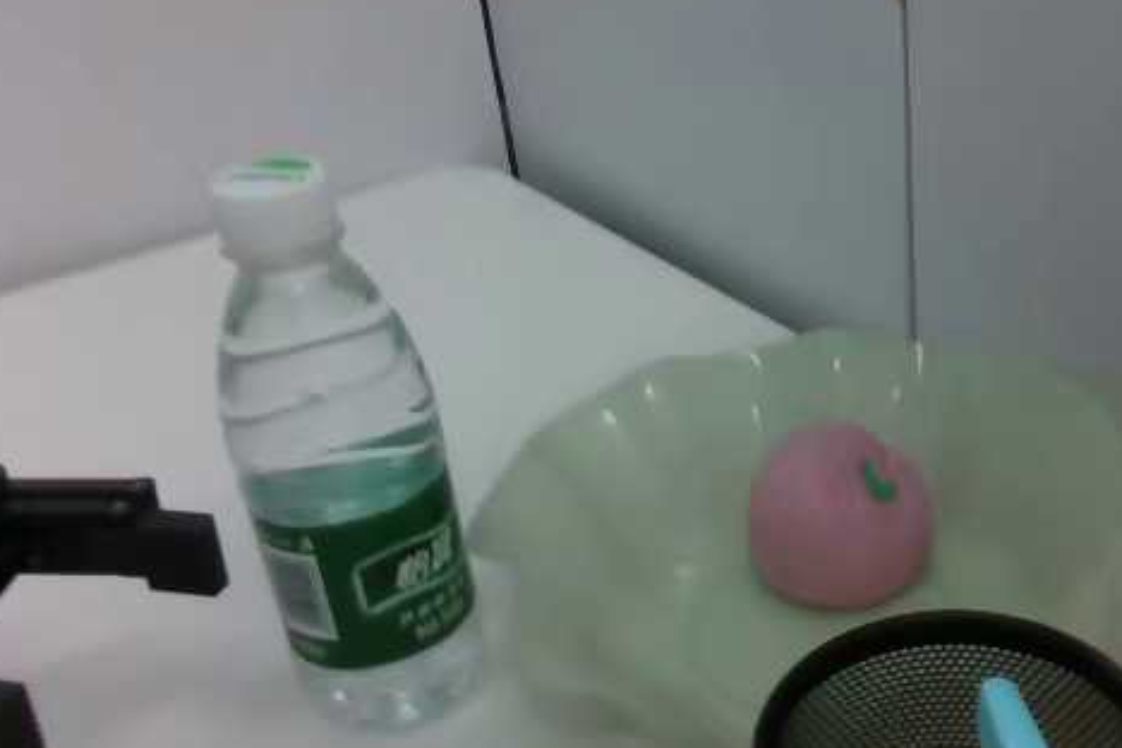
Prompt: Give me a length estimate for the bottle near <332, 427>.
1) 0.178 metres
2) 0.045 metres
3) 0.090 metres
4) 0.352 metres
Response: 1) 0.178 metres

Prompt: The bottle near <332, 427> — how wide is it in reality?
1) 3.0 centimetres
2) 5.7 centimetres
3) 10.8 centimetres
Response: 2) 5.7 centimetres

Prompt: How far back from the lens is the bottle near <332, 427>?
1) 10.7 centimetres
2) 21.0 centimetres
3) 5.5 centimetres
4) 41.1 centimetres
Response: 4) 41.1 centimetres

